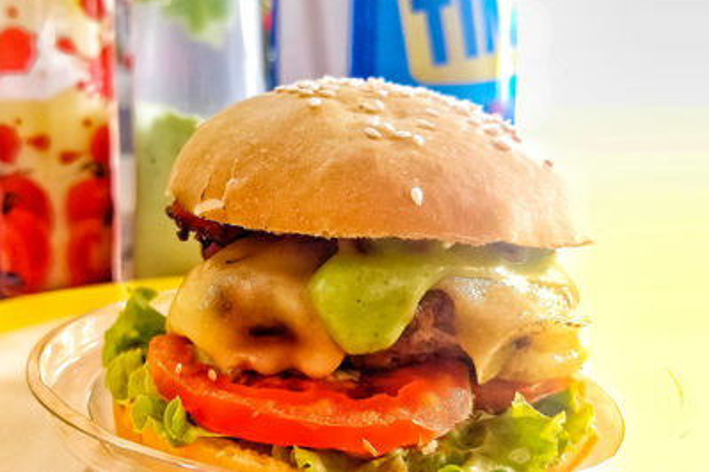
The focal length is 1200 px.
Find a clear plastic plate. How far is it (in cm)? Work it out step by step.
Location: (91, 400)
Edge pixels: (32, 389), (613, 453)
Apparent span = √((613 − 32)² + (453 − 389)²) = 585 px
True span ≈ 16.3 cm
Depth = focal length × true span / apparent span = 1200 × 16.3 / 585 = 33.4 cm
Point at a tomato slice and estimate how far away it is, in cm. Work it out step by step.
Location: (315, 403)
Edge pixels: (159, 389), (468, 414)
Apparent span = √((468 − 159)² + (414 − 389)²) = 310 px
True span ≈ 7.3 cm
Depth = focal length × true span / apparent span = 1200 × 7.3 / 310 = 28.3 cm
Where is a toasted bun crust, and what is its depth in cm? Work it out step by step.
Location: (372, 167)
Edge pixels: (183, 149), (564, 188)
Apparent span = √((564 − 183)² + (188 − 149)²) = 383 px
True span ≈ 9.5 cm
Depth = focal length × true span / apparent span = 1200 × 9.5 / 383 = 29.8 cm
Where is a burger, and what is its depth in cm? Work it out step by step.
Location: (363, 295)
Edge pixels: (135, 291), (576, 309)
Apparent span = √((576 − 135)² + (309 − 291)²) = 441 px
True span ≈ 10.8 cm
Depth = focal length × true span / apparent span = 1200 × 10.8 / 441 = 29.4 cm
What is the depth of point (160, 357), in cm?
30.8
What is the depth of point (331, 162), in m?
0.291
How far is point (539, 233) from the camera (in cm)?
29.9
